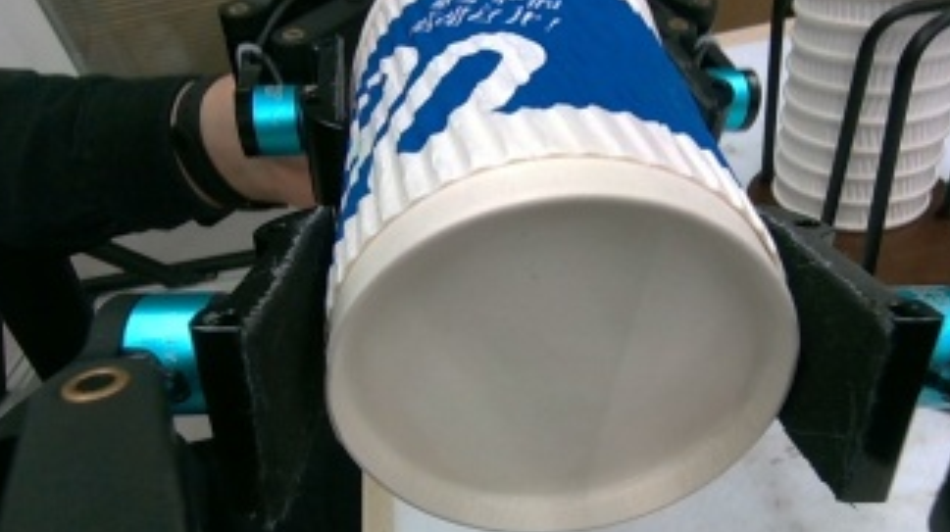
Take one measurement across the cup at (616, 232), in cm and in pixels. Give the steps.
Physical size ≈ 5.1 cm
Edges: (339, 232), (766, 232)
Size in pixels = 766 − 339 = 427 px
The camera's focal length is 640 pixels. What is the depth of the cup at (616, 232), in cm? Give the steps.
Distance = focal length × physical size / size in pixels = 640 × 5.1 / 427 = 7.6 cm
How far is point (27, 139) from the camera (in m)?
0.313
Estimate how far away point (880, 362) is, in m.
0.072
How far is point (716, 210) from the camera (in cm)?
7.0
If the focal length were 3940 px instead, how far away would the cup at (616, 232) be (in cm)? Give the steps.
Distance = focal length × physical size / size in pixels = 3940 × 5.1 / 427 = 47.1 cm
